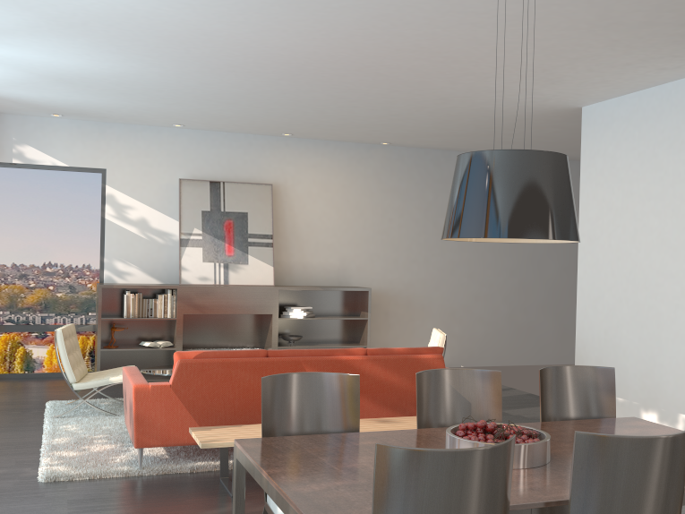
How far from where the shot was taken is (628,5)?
4.96 metres

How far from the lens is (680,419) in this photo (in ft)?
21.9

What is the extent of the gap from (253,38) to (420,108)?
9.53 ft

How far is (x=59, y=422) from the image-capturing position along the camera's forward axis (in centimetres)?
697

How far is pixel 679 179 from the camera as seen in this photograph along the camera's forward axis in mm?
6781

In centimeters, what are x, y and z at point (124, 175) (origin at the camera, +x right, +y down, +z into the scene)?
(-272, -101, 999)

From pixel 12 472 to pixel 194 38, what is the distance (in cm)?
337

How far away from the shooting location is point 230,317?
9.77 metres

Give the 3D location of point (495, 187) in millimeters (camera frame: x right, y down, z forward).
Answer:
(589, -266, 3041)

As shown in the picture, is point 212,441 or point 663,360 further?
point 663,360

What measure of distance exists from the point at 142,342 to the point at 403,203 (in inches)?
160

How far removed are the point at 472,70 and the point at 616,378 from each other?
126 inches

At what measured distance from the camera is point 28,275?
9.70 meters

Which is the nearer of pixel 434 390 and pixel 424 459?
pixel 424 459

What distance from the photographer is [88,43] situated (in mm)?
6262

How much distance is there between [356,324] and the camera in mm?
10732

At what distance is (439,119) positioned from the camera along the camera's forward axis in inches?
356

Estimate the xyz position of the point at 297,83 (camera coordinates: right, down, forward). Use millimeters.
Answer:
(-416, -1614, 7445)

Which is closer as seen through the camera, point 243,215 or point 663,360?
point 663,360

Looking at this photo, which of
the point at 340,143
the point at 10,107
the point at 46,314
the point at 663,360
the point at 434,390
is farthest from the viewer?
the point at 340,143

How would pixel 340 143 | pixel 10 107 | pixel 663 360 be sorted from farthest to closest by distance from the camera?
pixel 340 143 → pixel 10 107 → pixel 663 360

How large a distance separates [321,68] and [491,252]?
18.5ft

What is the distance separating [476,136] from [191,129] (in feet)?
12.0
